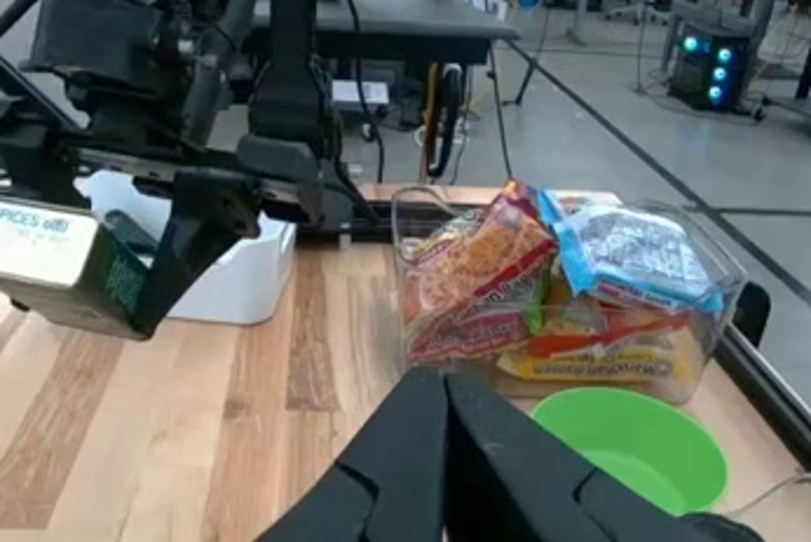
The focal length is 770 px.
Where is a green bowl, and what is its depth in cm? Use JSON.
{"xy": [619, 425], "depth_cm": 50.8}
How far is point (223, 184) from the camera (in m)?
0.341
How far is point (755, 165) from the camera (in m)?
3.952
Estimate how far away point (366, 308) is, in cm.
68.1
